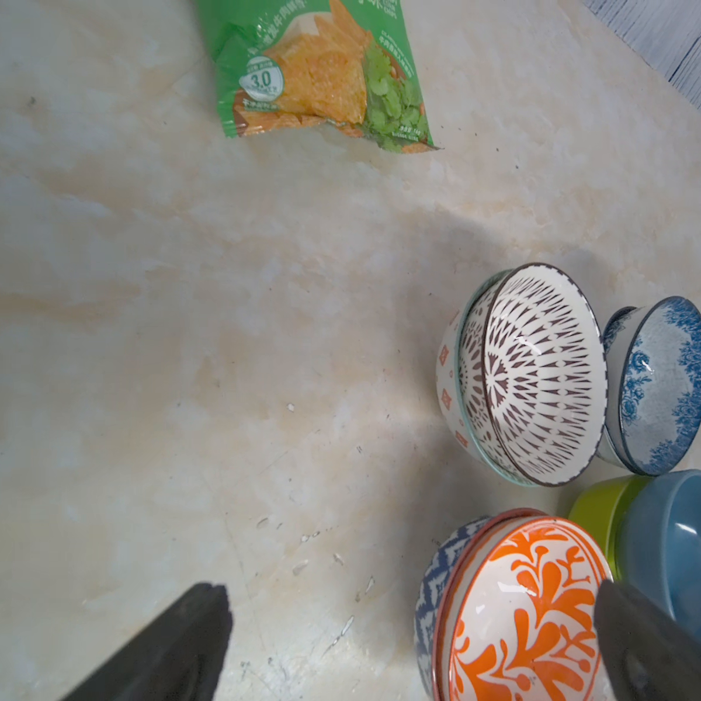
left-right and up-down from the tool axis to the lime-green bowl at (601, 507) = 149 mm to the right, 125 mm down
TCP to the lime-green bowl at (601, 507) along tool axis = 146 mm
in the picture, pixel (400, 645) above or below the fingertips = below
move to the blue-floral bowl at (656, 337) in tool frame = 197 mm to the right, 28 mm down, 210 mm forward
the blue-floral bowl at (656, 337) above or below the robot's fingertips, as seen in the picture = above
